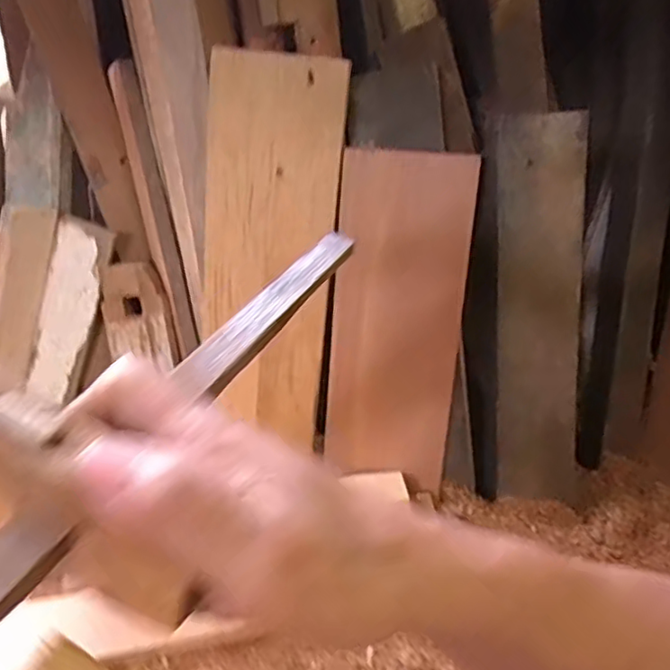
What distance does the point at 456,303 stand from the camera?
1.094 metres

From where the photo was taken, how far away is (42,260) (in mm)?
1233

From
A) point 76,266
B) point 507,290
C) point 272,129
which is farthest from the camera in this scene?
point 76,266

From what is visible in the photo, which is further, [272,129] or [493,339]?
[493,339]

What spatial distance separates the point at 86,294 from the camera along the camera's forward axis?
4.202 feet

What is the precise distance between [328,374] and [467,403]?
0.263 m

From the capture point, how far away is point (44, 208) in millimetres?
1191

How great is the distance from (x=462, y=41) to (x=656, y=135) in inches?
15.09

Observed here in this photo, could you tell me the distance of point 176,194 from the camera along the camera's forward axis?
117.5 centimetres

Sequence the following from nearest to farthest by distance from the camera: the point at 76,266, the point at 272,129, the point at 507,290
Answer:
the point at 272,129, the point at 507,290, the point at 76,266

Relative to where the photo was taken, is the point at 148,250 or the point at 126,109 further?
the point at 148,250

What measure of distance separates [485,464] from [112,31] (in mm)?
1036

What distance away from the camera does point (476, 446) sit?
3.851 feet

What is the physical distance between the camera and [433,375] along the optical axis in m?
1.122

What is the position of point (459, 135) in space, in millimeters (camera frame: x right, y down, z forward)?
(210, -336, 1077)

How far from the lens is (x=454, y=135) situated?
107.3 cm

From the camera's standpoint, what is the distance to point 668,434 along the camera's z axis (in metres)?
1.276

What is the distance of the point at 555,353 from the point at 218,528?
1016 millimetres

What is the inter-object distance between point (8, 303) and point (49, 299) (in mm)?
73

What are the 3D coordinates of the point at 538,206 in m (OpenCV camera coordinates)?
(0.327, -0.206, 1.024)

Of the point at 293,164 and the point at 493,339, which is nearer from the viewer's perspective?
the point at 293,164

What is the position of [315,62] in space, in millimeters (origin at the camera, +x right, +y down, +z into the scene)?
(-28, -394, 924)

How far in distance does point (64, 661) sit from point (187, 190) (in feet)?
3.327
